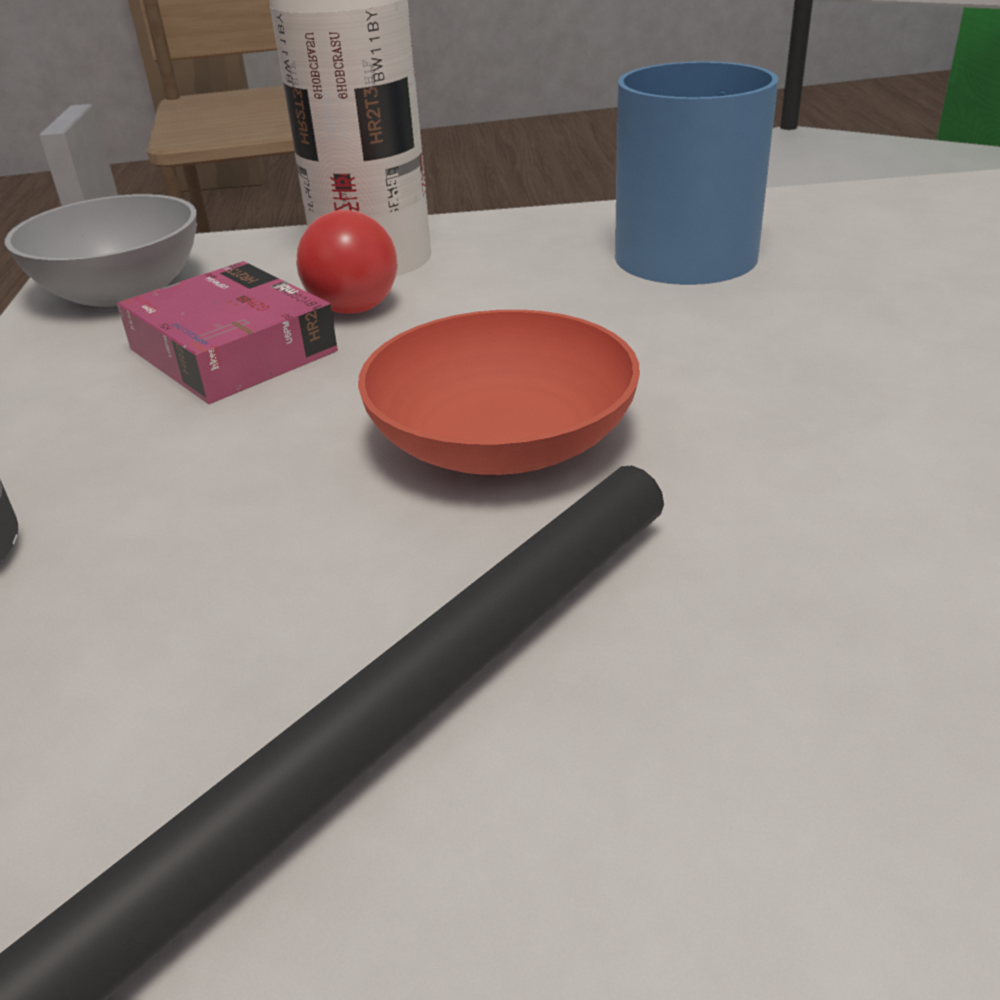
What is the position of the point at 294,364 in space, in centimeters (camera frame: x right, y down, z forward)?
(-10.7, -7.1, 50.6)

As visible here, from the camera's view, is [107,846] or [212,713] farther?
[212,713]

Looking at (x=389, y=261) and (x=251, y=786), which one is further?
(x=389, y=261)

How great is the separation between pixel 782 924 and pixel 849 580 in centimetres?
14.2

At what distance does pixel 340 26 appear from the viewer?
20.30 inches

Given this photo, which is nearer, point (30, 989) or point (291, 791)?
point (30, 989)

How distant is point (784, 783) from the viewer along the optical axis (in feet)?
0.924

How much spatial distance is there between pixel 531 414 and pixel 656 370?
7.8cm

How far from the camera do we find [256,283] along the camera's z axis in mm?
530

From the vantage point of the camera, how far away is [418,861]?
10.51 inches

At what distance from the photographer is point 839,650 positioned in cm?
32.4

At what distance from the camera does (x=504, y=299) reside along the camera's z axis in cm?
56.6

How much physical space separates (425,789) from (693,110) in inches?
15.33

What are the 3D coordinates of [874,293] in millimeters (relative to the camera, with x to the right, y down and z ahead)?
(211, -116, 547)

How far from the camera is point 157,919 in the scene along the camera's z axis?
9.29 inches

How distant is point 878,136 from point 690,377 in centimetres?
128.7

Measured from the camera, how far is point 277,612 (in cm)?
35.3

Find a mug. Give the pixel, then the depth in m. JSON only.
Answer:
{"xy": [692, 170], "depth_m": 0.531}
